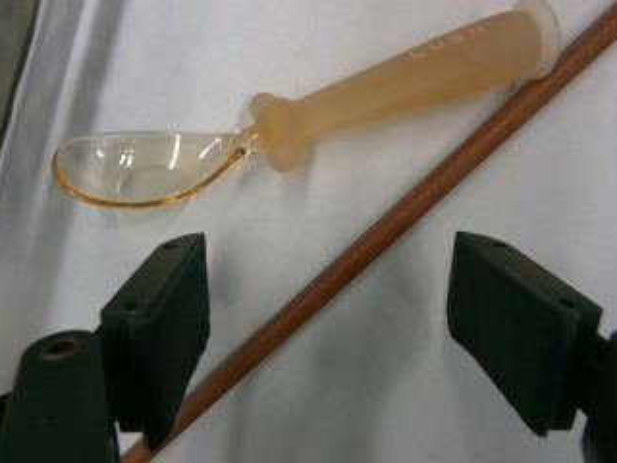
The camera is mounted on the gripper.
Question: Tell me how far into the scene the amber spoon at (294, 136) sits, measured from the camera. Report lengths in cm. Digits only.
Answer: 11.5

Question: In this picture, how far from the camera is the brown chopstick at (390, 226) in cm? Digits only.
Answer: 11.7

Question: What's the depth to the surface at (162, 191) in cm? Digits only.
Answer: 11.6

Question: How distant is the brown chopstick at (390, 226) from the amber spoon at (294, 136) in cm? Digits only.
Answer: 3.7

Question: Can you tell how far the surface at (107, 120) is from the camera in cm? Digits only.
Answer: 11.8

Question: The surface at (20, 274) — depth in cm? Digits only.
Answer: 11.2

Question: The surface at (500, 51) — depth in cm? Digits only.
Answer: 11.5

